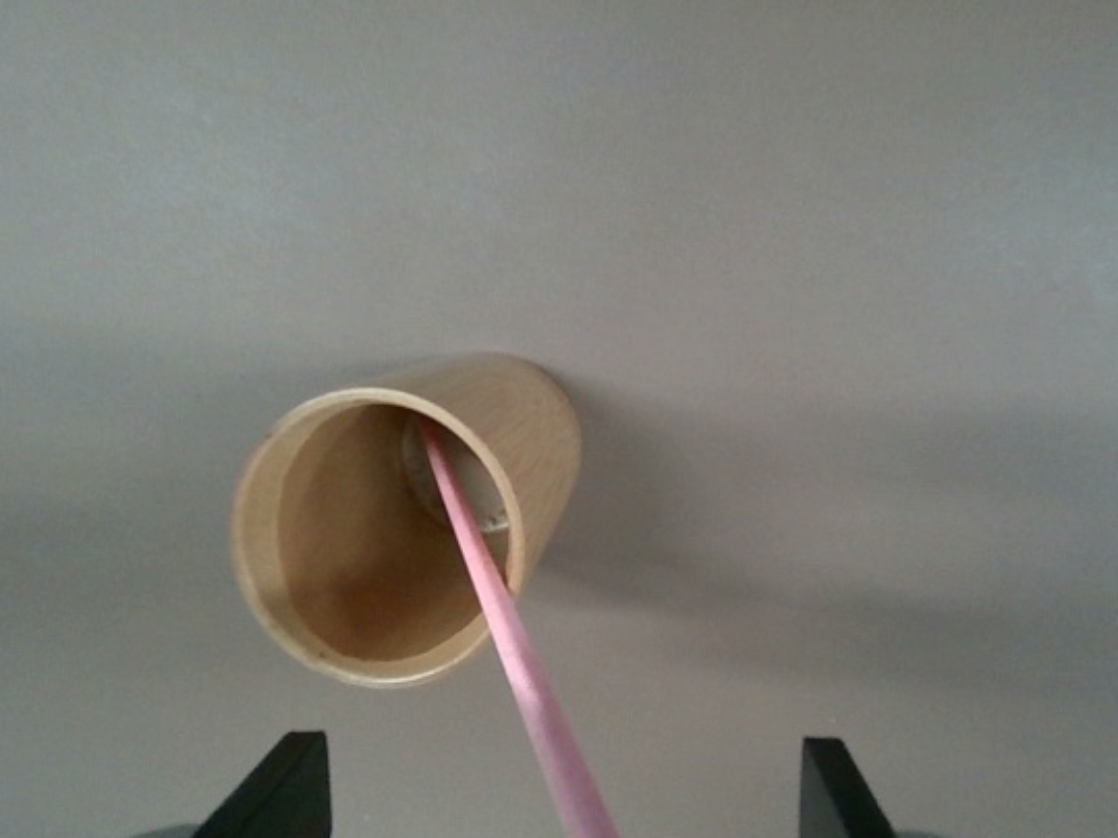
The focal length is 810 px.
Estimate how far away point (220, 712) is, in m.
0.370
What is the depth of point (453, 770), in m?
0.368
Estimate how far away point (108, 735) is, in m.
0.376
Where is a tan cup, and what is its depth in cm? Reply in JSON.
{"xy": [345, 552], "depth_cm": 26.7}
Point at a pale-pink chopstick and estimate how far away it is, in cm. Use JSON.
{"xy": [590, 830], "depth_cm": 14.6}
